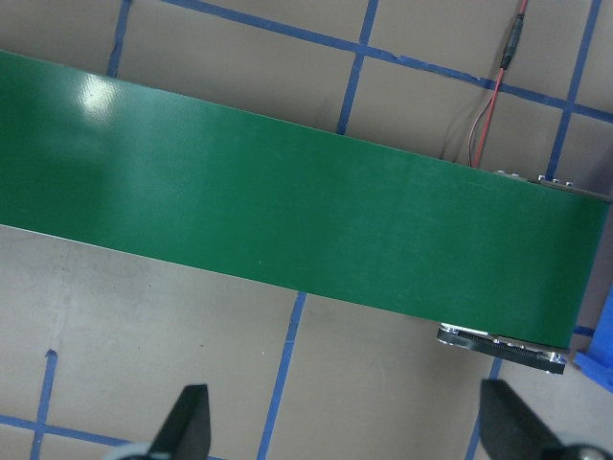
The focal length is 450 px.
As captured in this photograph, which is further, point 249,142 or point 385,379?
point 385,379

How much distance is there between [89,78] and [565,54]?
47.8 centimetres

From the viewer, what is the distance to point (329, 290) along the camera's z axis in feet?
1.358

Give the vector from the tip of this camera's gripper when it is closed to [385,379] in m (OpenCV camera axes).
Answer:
(0.075, 0.110, 0.342)

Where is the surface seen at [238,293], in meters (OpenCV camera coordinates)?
(-0.075, 0.069, 0.483)

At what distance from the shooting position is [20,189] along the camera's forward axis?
1.277ft

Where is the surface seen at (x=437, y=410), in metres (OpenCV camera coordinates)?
(0.147, 0.207, 0.510)

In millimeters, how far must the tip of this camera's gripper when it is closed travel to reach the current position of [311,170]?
269

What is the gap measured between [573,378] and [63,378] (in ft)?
1.882

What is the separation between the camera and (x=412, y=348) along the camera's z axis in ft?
1.642

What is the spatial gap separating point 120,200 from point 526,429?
0.372 metres

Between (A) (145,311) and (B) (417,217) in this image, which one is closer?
(B) (417,217)

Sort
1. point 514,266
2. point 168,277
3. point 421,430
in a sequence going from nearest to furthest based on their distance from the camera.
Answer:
point 514,266 → point 168,277 → point 421,430

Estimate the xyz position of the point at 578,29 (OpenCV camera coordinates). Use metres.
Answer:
(0.288, -0.215, 0.473)

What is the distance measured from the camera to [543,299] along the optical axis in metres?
0.428

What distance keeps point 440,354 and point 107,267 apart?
376mm

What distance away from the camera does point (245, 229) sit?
40.8cm

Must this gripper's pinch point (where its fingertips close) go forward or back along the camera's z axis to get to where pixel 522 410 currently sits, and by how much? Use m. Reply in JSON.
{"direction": "back", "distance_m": 0.038}

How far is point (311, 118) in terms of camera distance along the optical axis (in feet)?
1.534

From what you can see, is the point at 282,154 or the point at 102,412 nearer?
the point at 282,154

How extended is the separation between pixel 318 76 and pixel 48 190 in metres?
0.280

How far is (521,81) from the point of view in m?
0.476

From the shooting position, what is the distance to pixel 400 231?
0.412m

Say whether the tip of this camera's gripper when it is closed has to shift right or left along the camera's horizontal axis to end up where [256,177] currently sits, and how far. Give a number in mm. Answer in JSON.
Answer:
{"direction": "left", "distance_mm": 59}

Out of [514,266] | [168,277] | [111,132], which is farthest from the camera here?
[168,277]

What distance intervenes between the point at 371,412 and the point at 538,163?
33.4 cm

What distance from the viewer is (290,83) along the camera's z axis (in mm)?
463
